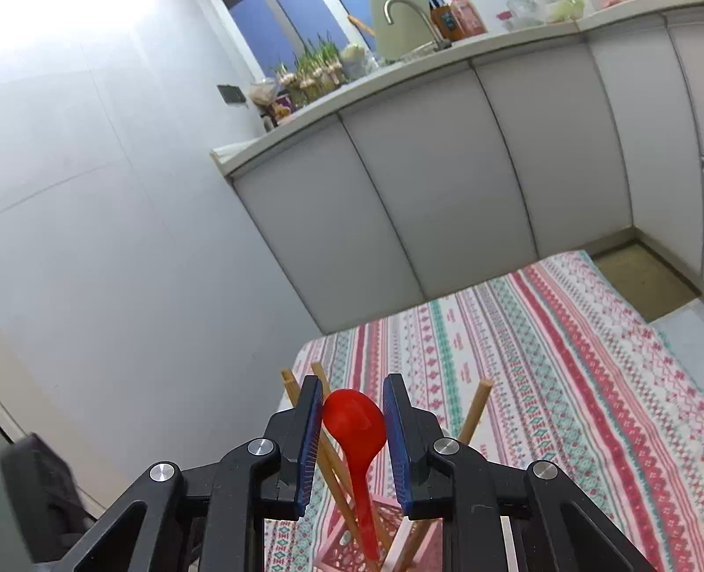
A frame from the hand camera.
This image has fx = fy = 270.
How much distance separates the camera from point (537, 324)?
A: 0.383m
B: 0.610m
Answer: A
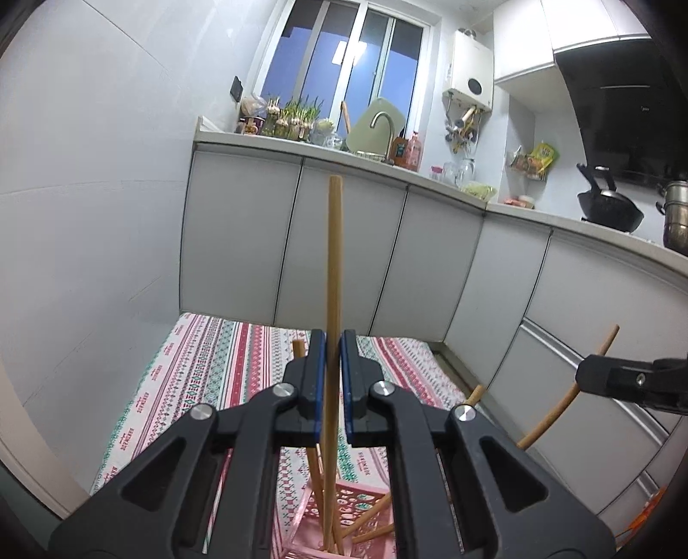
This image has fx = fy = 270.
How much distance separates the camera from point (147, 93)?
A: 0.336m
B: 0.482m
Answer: A
